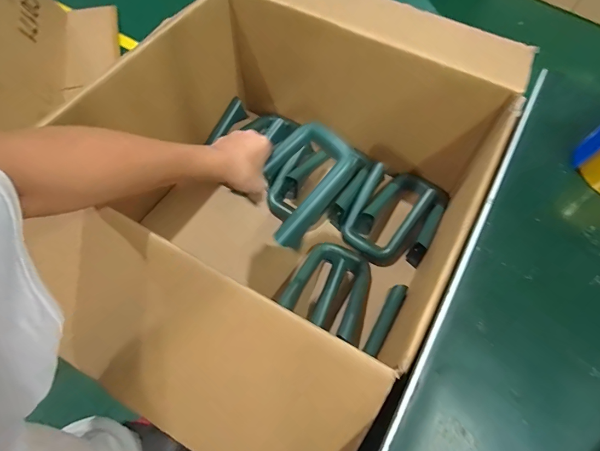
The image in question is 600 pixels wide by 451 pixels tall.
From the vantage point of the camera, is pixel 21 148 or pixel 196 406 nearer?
pixel 21 148

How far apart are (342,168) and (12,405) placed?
39.0 centimetres

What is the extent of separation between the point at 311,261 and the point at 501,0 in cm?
179.7

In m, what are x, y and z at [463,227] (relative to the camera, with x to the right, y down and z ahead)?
(0.172, 0.002, 0.385)

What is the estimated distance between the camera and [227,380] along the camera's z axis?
0.38 metres

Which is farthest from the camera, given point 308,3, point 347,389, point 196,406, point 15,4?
point 15,4

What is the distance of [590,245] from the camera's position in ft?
1.21

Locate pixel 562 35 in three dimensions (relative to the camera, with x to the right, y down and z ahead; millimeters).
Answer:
(1162, -838, 1579)

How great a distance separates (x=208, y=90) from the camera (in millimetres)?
674

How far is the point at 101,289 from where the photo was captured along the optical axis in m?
0.43

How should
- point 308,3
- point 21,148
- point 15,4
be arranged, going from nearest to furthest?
point 21,148, point 308,3, point 15,4

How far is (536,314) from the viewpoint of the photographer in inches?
13.48

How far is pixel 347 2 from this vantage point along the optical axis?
62.3cm

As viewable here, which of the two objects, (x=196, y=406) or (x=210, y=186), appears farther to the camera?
(x=210, y=186)

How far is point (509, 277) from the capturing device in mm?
359

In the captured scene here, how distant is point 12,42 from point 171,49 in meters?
1.06

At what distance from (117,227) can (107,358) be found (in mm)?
153

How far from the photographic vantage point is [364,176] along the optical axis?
0.68m

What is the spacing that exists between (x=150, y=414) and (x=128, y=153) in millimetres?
277

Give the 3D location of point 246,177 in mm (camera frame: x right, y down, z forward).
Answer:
(-66, -60, 471)

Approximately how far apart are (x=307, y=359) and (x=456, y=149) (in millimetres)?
433

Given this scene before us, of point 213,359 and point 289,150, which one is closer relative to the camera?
point 213,359

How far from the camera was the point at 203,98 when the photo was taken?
2.208ft
